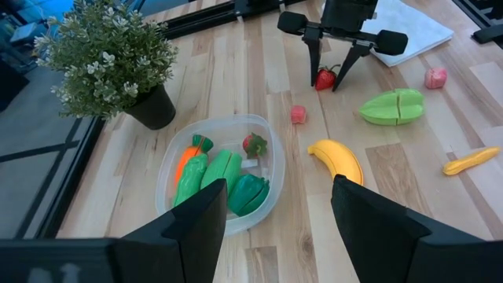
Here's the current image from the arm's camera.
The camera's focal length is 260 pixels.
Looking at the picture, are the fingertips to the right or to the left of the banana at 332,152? Left.
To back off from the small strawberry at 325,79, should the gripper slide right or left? Left.
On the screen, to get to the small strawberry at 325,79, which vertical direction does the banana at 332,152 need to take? Up.
